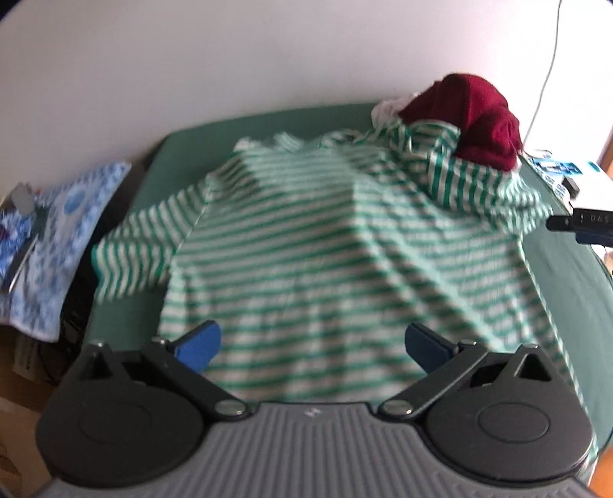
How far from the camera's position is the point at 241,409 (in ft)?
0.191

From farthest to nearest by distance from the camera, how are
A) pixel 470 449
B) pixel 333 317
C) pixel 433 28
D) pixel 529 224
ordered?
pixel 433 28
pixel 529 224
pixel 333 317
pixel 470 449

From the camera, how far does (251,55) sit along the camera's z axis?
51.3cm

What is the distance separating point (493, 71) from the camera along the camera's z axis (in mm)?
551

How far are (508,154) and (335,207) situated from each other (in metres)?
0.326

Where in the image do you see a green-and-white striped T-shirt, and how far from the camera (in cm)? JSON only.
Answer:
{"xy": [329, 245], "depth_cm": 33.2}

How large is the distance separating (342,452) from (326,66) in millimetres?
685

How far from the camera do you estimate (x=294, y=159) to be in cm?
42.5

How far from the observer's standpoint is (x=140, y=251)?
34.3 centimetres

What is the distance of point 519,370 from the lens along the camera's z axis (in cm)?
6.8

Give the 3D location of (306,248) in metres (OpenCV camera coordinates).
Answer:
(-0.013, -0.004, 0.335)

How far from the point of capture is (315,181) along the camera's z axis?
1.273 feet

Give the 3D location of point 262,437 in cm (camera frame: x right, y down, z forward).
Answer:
(-1.1, 3.8, 5.0)

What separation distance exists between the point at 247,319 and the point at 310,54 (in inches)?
22.26

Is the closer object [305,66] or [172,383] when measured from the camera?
[172,383]

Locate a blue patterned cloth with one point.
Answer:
(57, 237)

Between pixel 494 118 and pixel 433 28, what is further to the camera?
pixel 433 28

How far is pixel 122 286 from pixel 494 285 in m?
0.468

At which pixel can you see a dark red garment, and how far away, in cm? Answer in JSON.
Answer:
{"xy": [479, 118], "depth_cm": 38.2}

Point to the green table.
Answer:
(567,284)

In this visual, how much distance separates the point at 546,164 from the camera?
61.6 centimetres
